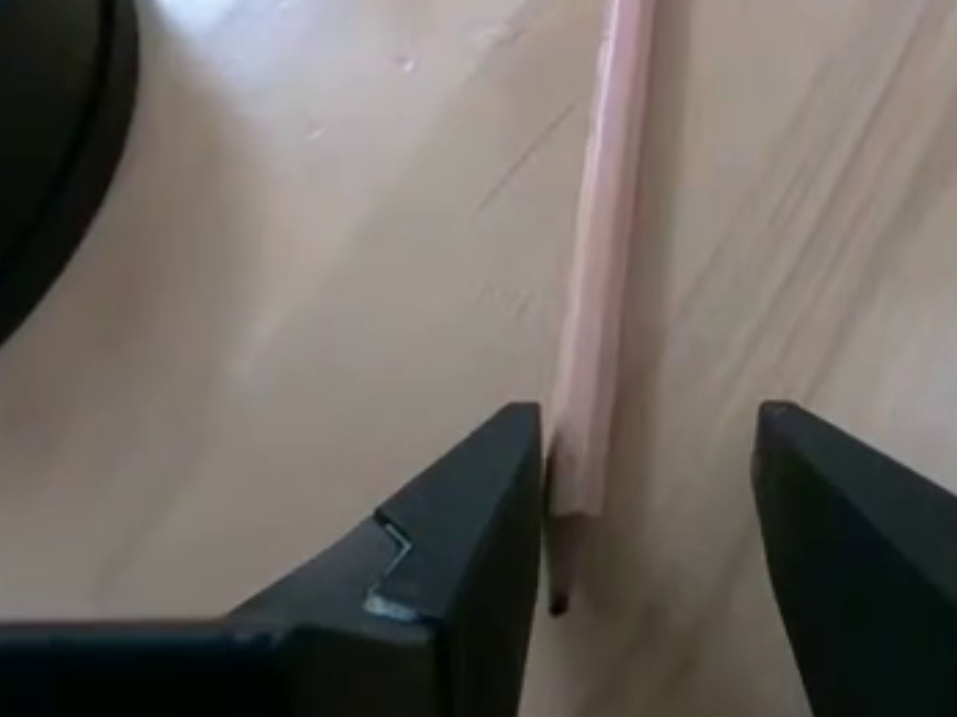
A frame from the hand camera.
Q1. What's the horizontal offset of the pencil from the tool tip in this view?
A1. 0.010 m to the left

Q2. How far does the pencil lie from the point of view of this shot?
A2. around 0.103 m

